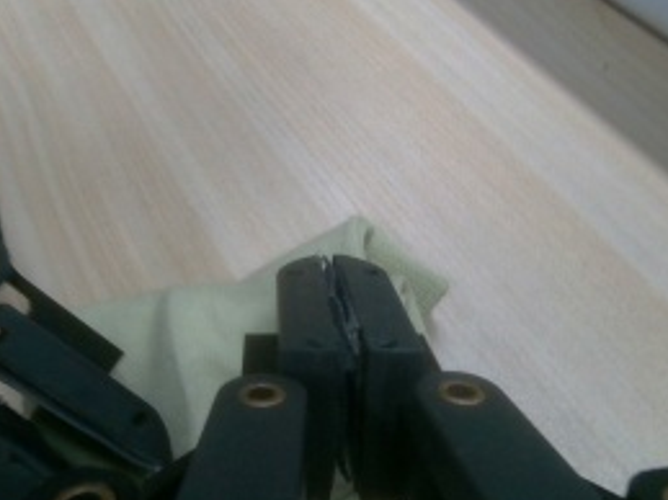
i need the depth for point [468, 60]
Options: 48.7 centimeters | 17.4 centimeters | 29.1 centimeters | 10.4 centimeters
-> 17.4 centimeters
Which has the larger depth value, point [535, 259] or point [186, 119]?
Options: point [535, 259] | point [186, 119]
-> point [186, 119]
Depth to point [1, 333], please.
Options: 4.0 centimeters | 8.4 centimeters
-> 8.4 centimeters
Please report the distance between the lens and point [254, 127].
Options: 7.3 centimeters | 11.1 centimeters | 17.0 centimeters
-> 17.0 centimeters
Less than 8 centimeters between the lens and point [112, 176]?
Options: Yes | No
-> No
I'd like the distance from the camera to point [45, 439].
Options: 8.9 centimeters | 4.3 centimeters
-> 8.9 centimeters
